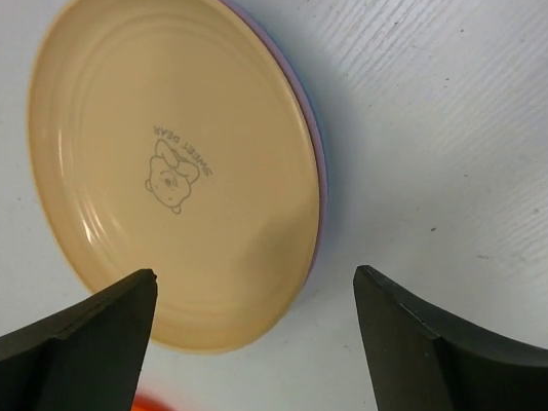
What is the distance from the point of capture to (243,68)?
0.647 feet

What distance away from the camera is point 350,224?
22.0cm

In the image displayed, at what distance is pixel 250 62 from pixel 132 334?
5.17 inches

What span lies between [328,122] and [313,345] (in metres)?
0.14

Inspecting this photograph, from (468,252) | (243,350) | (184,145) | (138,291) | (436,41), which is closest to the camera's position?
(138,291)

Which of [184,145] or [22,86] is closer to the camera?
[184,145]

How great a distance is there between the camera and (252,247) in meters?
0.23

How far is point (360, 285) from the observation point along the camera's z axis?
0.463 ft

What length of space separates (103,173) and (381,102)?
0.17 m

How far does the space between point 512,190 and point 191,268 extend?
0.588ft

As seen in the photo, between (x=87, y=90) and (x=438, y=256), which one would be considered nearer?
(x=438, y=256)

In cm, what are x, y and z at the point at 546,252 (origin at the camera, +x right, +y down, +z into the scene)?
(12.6, 2.2, 18.6)

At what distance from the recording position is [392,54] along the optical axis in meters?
0.19

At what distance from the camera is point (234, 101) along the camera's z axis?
8.13 inches

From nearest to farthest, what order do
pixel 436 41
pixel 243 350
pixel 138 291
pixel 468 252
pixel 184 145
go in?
1. pixel 138 291
2. pixel 436 41
3. pixel 468 252
4. pixel 184 145
5. pixel 243 350

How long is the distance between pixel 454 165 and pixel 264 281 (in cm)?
11.4

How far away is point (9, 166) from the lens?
1.046 ft

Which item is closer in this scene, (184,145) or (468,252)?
(468,252)

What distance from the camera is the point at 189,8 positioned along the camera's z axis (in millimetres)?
195

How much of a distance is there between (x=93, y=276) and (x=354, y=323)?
0.565 ft

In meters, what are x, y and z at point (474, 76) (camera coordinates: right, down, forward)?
(0.086, -0.055, 0.176)

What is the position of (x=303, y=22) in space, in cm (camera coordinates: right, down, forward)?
(1.4, -8.8, 19.7)

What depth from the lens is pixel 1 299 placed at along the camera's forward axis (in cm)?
39.0
